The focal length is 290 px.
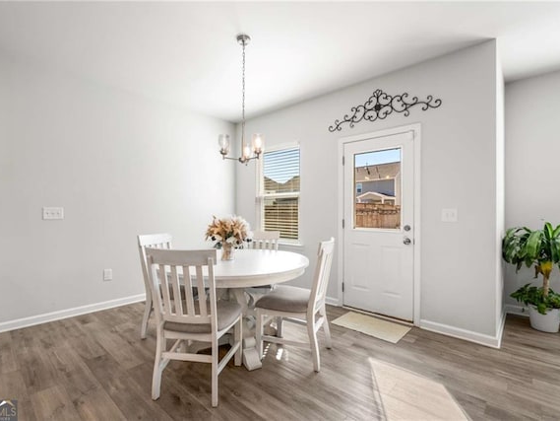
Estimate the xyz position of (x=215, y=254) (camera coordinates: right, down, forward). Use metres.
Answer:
(-0.38, 0.26, 1.66)

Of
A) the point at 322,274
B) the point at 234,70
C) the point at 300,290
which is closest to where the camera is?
the point at 322,274

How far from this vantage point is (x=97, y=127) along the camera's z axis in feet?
11.1

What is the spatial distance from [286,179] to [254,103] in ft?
3.91

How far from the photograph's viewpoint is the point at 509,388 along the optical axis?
198cm

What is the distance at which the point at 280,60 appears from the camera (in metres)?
2.94

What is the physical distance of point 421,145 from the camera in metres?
3.03

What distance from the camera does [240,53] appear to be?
278cm

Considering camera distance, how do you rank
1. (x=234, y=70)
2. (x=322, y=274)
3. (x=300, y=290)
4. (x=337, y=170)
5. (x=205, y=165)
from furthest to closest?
1. (x=205, y=165)
2. (x=337, y=170)
3. (x=234, y=70)
4. (x=300, y=290)
5. (x=322, y=274)

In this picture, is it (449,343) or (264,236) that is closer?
(449,343)

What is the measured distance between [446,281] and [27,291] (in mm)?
4256

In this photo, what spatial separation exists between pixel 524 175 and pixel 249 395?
12.2 feet

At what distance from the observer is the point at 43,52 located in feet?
8.95

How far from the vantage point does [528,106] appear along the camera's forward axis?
3.35 metres

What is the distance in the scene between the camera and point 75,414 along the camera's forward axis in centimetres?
165

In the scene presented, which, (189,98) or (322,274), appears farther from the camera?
(189,98)

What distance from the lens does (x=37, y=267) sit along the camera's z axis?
2935mm

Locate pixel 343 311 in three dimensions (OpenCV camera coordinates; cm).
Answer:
(76, 120, 346)

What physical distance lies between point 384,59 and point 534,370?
116 inches

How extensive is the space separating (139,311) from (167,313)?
6.25 ft

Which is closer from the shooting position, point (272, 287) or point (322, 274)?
point (322, 274)

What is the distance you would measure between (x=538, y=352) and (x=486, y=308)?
0.47 m

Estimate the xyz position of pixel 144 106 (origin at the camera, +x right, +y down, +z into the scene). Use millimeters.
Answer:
(-1828, -1388, 3778)
